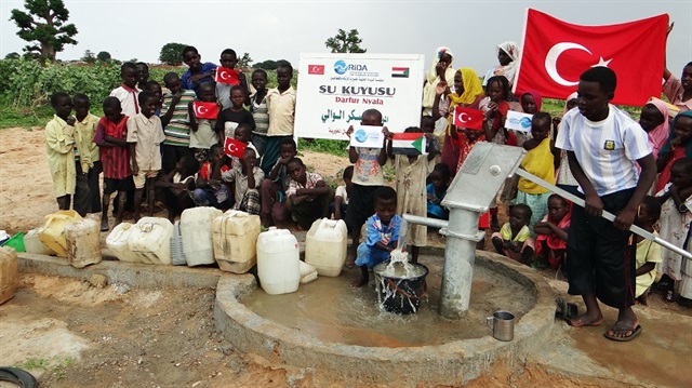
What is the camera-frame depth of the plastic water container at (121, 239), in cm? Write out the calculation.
Edges: (122, 222), (122, 261)
True size parallel to the image plane ≈ 34.5 cm
Size in pixels = 261 - 222 = 39 px
Focal length ≈ 510 px
Distance from the camera = focal length · true size / size in pixels = 510 · 34.5 / 39 = 451.2 cm
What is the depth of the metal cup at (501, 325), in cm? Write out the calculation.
Edges: (501, 310), (501, 341)
True size parallel to the image plane ≈ 19.4 cm
Size in pixels = 341 - 310 = 31 px
Distance from the camera = focal length · true size / size in pixels = 510 · 19.4 / 31 = 319.2 cm
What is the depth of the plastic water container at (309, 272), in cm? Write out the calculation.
Edges: (303, 261), (303, 284)
True size parallel to the image plane ≈ 19.6 cm
Size in pixels = 284 - 261 = 23 px
Distance from the camera = focal length · true size / size in pixels = 510 · 19.6 / 23 = 434.6 cm
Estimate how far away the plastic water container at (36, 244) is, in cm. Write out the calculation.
Edges: (30, 230), (48, 255)
True size parallel to the image plane ≈ 30.3 cm
Size in pixels = √((48 - 30)² + (255 - 230)²) = 31 px
Distance from the camera = focal length · true size / size in pixels = 510 · 30.3 / 31 = 498.5 cm
